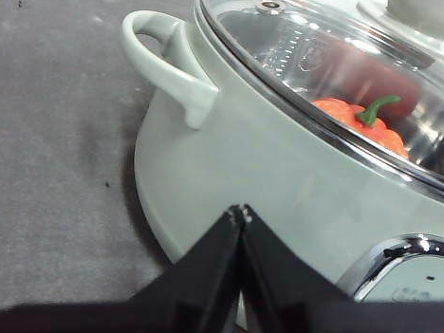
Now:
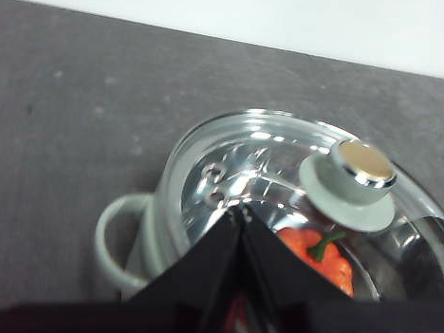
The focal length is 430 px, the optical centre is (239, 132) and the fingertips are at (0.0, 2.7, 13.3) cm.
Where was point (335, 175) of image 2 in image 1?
out of view
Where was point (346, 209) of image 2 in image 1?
[419, 37]
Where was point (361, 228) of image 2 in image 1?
[437, 51]
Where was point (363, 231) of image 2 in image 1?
[439, 54]
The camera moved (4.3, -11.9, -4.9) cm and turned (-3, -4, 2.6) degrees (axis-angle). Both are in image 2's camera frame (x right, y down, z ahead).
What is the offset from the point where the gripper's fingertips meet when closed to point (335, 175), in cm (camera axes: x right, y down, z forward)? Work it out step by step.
Match in image 1: out of view, so can't triangulate
Depth by eye ≈ 27.2 cm
Right of the camera = (x − centre x) × depth / focal length = (335 − 239) × 27.2 / 430 = 6.1 cm
Down from the camera = (y − centre y) × depth / focal length = (175 − 132) × 27.2 / 430 = 2.7 cm
Offset = (right, down, depth) − fingertips = (6.1, 2.7, 27.2) − (0.0, 2.7, 13.3) = (6.1, 0.0, 13.9) cm
Between the fingers? no
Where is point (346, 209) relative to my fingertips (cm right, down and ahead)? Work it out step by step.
Match in image 1: (419, 37)
Lens distortion: small
Corrected for the turn = (419, 37) rotated by (3, 4, -2.6) degrees = (453, 0)
Disparity in y = 0 − 209 = -209 px
Pixels from centre = 0 − 132 = -132 px
Depth = (focal length × move down − pixels from centre × move ahead) / disparity = (430 × (-11.9) − (-132) × (-4.9)) / (-209) = (-5117 − 646.8) / (-209) = -5763.8 / (-209) = 27.6 cm
Right of the camera = (x − centre x) × depth / focal length = (346 − 239) × 27.6 / 430 = 6.9 cm
Down from the camera = (y − centre y) × depth / focal length = (209 − 132) × 27.6 / 430 = 4.9 cm
Offset = (right, down, depth) − fingertips = (6.9, 4.9, 27.6) − (0.0, 2.7, 13.3) = (6.9, 2.2, 14.3) cm
Between the fingers? no
